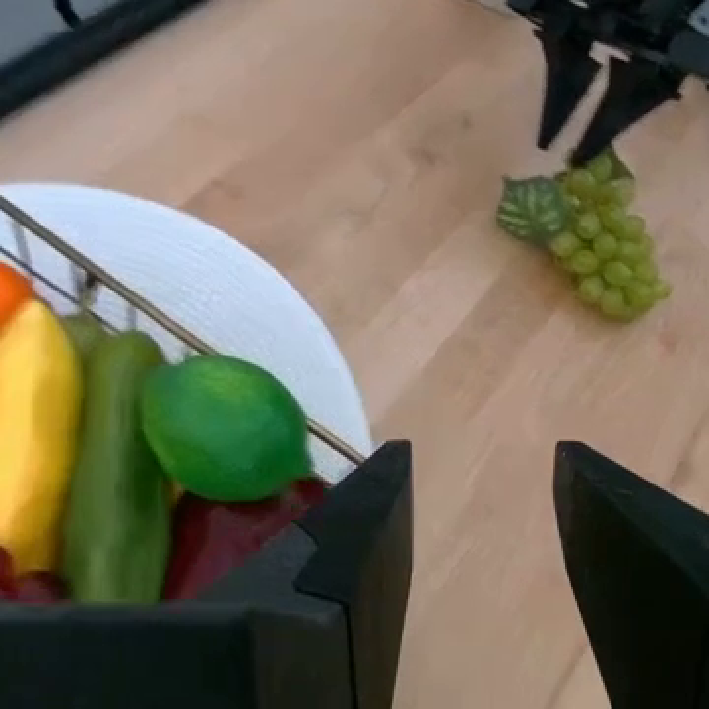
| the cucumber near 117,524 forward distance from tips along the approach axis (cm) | 10.1 |
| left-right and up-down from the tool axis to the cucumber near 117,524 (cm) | left by 12.2 and down by 8.1 |
